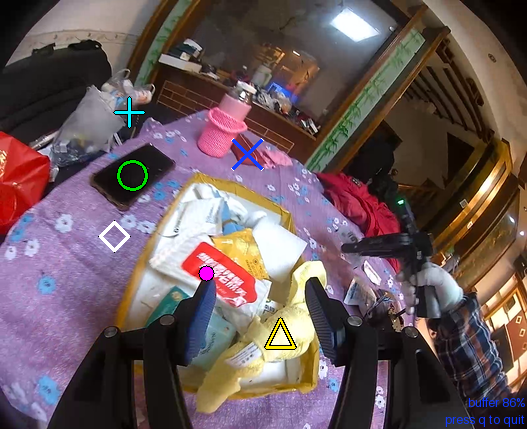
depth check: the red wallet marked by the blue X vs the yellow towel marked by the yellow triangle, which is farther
It's the red wallet.
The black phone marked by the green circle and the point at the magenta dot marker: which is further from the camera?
The black phone marked by the green circle is further.
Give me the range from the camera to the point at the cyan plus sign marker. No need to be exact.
Approximately 768mm.
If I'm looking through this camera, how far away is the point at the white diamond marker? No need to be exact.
Maybe 191mm.
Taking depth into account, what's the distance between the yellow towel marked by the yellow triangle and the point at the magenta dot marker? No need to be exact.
The distance is about 87mm.
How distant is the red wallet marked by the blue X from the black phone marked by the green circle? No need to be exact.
That's roughly 334mm.
